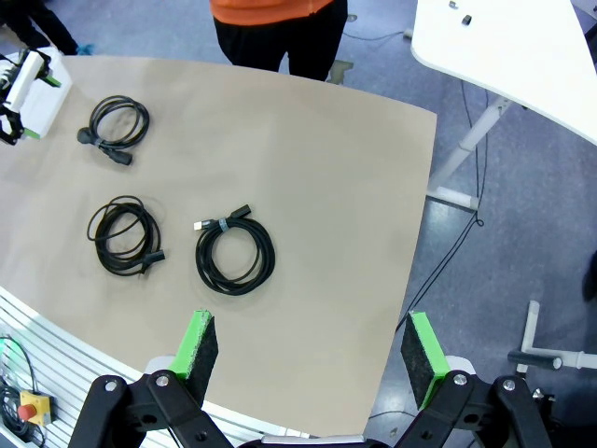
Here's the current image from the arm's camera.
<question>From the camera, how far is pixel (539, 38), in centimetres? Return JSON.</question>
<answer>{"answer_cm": 66.7}</answer>
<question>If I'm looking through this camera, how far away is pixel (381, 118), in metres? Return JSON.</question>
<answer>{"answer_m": 0.585}</answer>
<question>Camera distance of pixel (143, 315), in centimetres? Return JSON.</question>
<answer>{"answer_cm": 51.2}</answer>
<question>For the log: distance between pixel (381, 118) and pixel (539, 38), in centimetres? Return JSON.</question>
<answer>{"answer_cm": 63.6}</answer>
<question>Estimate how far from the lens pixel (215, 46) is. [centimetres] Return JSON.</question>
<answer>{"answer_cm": 175.7}</answer>
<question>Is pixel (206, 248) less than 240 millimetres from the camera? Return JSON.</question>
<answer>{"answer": false}</answer>
